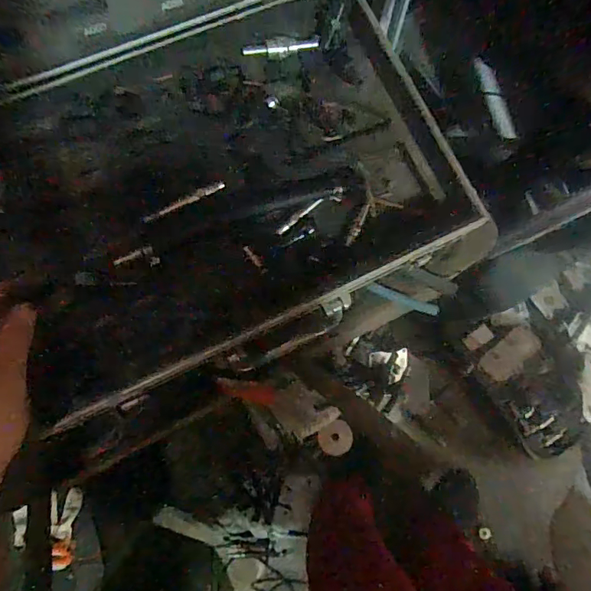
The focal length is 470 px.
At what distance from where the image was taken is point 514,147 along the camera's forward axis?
735mm

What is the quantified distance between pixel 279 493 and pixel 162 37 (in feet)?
3.54

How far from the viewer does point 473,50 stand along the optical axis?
0.72 m

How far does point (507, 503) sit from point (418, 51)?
1065mm

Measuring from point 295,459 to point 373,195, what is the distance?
2.967ft

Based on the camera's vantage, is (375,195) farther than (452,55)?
No

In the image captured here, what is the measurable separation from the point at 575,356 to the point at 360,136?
983mm

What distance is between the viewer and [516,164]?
29.10 inches

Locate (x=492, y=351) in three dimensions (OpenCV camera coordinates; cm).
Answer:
(51.5, 14.5, 123.3)

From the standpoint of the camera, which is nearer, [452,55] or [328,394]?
[452,55]

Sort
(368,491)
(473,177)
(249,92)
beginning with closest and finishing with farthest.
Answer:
(249,92), (473,177), (368,491)

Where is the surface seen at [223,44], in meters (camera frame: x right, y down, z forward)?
(-0.073, -0.252, 0.475)

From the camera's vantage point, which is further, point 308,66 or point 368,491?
point 368,491

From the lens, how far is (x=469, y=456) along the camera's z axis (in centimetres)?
122.8

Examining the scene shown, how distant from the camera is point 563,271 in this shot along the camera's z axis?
1211mm

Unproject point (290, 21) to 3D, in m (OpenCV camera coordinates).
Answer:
(-0.005, -0.282, 0.486)

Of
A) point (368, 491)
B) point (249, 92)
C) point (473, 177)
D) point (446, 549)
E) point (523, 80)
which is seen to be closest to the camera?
point (249, 92)

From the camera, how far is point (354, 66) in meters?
0.50

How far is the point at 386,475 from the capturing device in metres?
1.24

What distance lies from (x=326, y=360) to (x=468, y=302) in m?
0.40

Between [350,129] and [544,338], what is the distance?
37.94 inches

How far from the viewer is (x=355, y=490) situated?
123.0cm

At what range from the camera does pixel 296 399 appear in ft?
4.04
